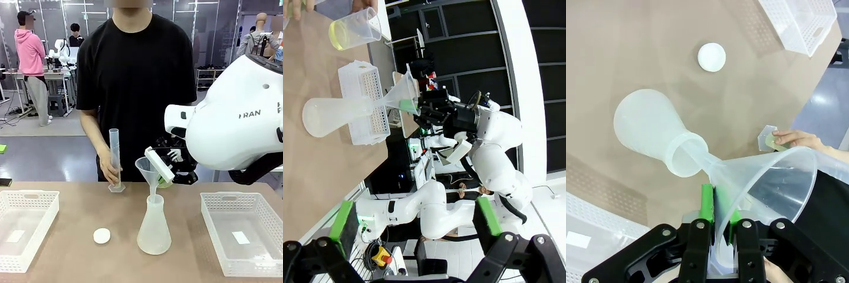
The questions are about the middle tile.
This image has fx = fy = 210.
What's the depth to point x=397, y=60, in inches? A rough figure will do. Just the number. 178
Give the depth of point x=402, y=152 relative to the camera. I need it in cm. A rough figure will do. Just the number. 195
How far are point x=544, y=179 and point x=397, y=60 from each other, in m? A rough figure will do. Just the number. 4.48
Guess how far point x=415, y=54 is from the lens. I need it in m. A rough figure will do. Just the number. 4.37
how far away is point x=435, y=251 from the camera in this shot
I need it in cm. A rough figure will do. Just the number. 306
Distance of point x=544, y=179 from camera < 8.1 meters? Yep.
